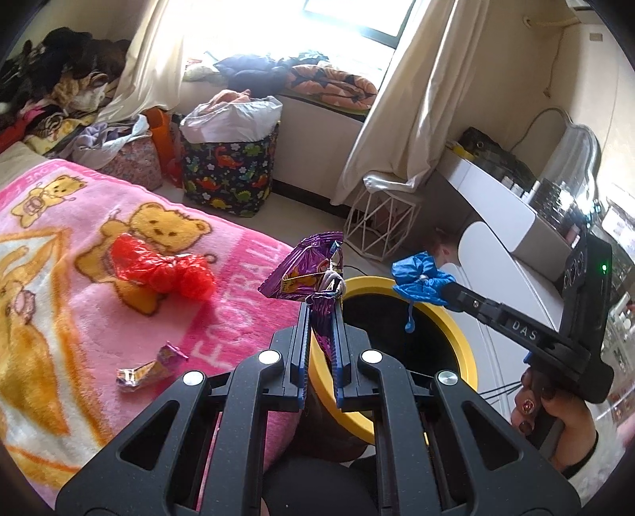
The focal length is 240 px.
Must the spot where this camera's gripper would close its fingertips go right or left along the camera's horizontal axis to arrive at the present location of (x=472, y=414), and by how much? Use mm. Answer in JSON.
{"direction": "right", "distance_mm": 44}

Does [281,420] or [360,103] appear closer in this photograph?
[281,420]

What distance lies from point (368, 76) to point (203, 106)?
97.1 centimetres

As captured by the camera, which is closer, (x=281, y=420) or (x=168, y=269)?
(x=281, y=420)

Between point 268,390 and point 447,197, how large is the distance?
1.513 m

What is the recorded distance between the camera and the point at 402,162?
3.890 ft

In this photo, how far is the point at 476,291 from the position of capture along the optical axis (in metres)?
0.628

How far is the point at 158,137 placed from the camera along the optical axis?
3.735 ft

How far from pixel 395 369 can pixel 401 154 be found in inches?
51.35

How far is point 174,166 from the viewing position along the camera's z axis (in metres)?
1.306

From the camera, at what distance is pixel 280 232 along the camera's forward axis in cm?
129.5

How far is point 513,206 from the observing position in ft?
1.796

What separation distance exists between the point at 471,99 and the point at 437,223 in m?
0.820

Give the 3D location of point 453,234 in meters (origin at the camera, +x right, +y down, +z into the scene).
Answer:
(0.794, -0.107, 1.275)

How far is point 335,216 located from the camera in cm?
159.5

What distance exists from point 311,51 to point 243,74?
0.491m

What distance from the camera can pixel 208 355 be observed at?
22.8 centimetres

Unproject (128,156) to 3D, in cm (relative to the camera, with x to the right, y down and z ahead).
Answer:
(-97.8, -49.8, 91.1)

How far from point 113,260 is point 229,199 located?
39.80 inches

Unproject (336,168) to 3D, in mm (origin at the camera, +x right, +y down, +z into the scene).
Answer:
(116, -514, 1425)

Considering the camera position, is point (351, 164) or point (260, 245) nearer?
point (260, 245)

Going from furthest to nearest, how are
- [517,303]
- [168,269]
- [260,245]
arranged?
[517,303] > [260,245] > [168,269]

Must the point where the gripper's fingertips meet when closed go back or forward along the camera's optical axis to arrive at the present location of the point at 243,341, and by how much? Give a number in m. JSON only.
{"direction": "forward", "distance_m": 0.130}

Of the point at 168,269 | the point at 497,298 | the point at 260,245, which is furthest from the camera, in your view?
the point at 497,298

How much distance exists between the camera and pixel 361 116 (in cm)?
122.4

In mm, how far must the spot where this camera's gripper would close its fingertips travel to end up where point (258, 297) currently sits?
201

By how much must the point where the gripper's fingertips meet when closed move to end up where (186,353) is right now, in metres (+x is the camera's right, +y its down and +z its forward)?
(-0.139, 0.073, 0.088)
